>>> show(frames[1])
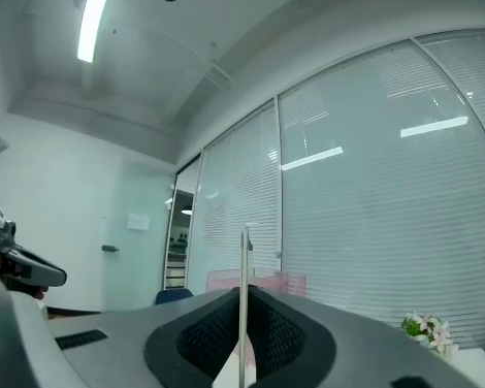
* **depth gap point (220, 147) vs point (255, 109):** 35 centimetres
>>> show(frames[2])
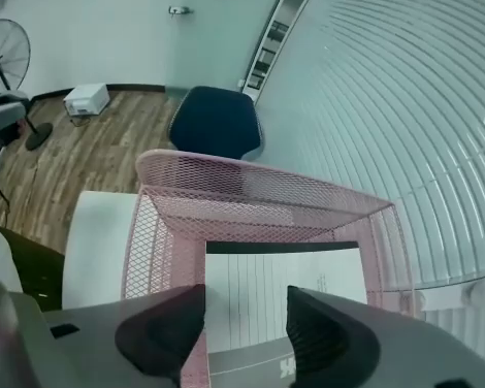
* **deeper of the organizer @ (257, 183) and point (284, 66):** Point (284, 66)
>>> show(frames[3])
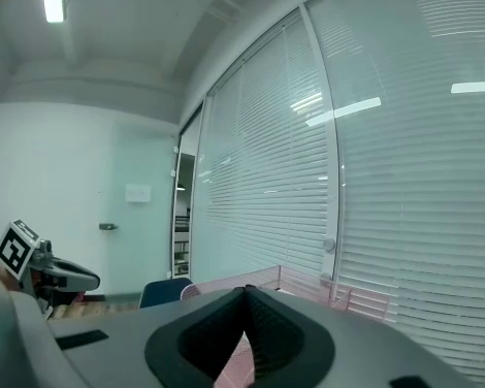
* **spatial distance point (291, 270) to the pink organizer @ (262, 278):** 9 centimetres
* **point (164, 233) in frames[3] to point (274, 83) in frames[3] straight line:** 203 centimetres
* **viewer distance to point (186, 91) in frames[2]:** 167 centimetres
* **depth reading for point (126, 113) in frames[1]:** 228 centimetres
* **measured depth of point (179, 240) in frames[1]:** 258 centimetres
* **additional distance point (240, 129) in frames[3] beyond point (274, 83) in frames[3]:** 18 centimetres
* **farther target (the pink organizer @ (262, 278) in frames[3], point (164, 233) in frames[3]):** Point (164, 233) in frames[3]
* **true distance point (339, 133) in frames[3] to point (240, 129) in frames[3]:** 58 centimetres
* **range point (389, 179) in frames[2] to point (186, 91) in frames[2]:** 212 centimetres
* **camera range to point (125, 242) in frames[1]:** 179 centimetres
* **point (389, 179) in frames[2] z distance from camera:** 22 centimetres
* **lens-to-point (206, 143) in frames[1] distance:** 195 centimetres
